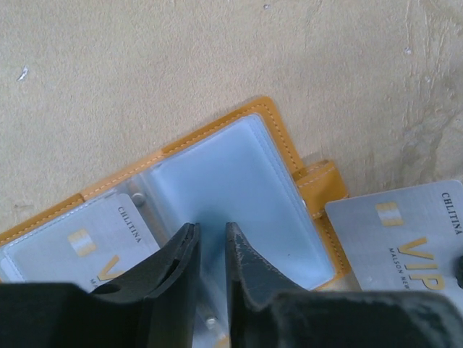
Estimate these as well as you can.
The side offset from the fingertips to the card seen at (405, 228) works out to 80 mm right.
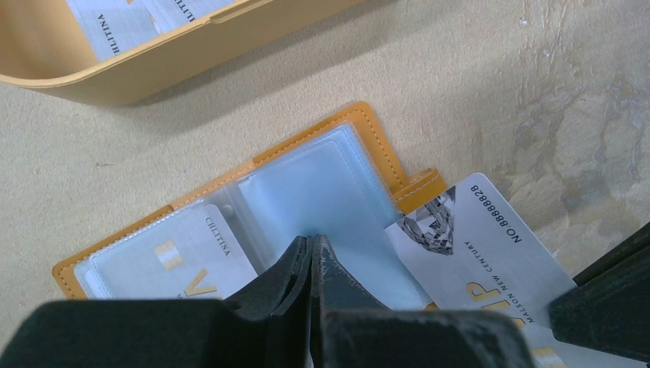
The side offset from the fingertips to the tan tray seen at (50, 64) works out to 113 mm left.
